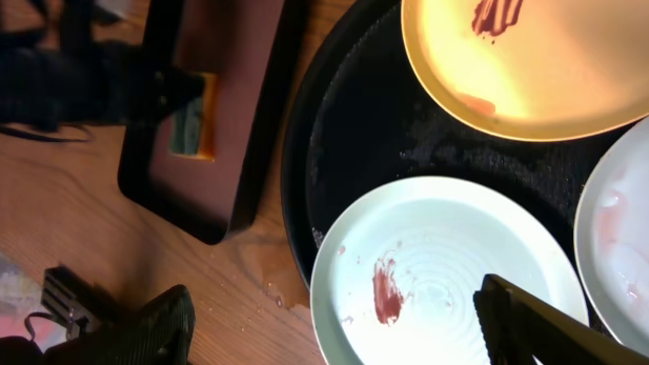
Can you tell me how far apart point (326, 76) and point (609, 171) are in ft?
0.710

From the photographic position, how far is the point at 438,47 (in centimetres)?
24.6

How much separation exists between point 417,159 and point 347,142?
6.3cm

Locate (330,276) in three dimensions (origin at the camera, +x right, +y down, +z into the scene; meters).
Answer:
(0.005, 0.078, 0.284)

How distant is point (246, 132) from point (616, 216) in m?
0.310

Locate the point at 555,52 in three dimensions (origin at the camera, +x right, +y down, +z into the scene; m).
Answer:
(0.147, -0.083, 0.214)

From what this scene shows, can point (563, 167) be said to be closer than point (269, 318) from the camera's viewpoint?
Yes

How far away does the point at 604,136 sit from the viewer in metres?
0.211

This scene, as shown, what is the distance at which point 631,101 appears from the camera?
0.196 metres

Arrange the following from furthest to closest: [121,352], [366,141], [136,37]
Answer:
[136,37]
[366,141]
[121,352]

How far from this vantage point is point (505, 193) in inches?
9.42

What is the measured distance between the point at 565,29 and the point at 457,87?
70mm

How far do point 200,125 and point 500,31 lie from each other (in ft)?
0.934

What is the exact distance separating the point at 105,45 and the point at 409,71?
240 mm

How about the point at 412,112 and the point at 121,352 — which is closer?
the point at 121,352

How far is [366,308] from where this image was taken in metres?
0.274

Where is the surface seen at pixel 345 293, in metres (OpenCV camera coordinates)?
(0.018, 0.092, 0.281)

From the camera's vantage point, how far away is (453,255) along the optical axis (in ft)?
0.816

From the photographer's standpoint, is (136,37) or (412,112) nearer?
(412,112)

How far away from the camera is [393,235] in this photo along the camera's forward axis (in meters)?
0.268

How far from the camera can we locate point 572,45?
209 mm

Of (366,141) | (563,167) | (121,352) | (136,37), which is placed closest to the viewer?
(121,352)

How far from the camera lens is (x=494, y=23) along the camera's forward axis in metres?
0.228
